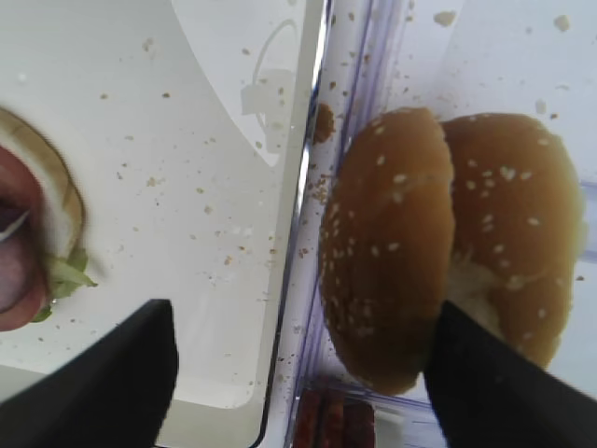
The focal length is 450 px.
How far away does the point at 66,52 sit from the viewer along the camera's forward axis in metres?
0.187

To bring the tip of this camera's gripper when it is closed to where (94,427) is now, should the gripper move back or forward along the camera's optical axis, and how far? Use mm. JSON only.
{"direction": "back", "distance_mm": 43}

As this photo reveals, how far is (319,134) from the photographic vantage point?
192 millimetres

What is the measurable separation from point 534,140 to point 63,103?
0.594 feet

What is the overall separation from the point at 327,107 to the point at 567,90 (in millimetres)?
91

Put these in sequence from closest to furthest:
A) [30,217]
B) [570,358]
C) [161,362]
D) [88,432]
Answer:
[88,432] < [161,362] < [30,217] < [570,358]

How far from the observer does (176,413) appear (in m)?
0.261

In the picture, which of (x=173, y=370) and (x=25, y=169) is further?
(x=25, y=169)

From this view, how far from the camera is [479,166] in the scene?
0.409 ft

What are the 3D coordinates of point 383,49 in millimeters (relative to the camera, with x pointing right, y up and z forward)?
(32, 61, 175)

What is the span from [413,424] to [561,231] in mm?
178

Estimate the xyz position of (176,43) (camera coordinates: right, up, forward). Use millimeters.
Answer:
(-49, 65, 180)

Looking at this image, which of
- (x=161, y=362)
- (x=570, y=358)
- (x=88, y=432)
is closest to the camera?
(x=88, y=432)

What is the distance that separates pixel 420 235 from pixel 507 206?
0.091 feet

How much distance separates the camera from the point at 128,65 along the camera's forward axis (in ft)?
0.610

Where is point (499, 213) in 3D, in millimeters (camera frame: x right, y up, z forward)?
(52, -1, 119)

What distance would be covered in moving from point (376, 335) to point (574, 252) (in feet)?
0.178

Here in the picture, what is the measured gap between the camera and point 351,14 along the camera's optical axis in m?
0.172

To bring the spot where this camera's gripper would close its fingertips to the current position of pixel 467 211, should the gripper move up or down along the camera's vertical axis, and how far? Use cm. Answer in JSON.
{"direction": "up", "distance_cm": 3.3}

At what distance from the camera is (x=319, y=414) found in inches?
8.37

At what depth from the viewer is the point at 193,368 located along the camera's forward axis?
25.4 cm

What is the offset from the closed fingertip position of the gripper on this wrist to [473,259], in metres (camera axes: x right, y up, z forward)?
(0.046, 0.020, 0.004)

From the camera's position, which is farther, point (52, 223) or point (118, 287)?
point (118, 287)

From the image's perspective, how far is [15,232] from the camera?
18.7 centimetres

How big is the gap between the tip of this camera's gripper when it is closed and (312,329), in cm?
12.0

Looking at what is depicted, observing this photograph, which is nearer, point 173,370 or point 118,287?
point 173,370

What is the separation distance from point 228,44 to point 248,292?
11.7cm
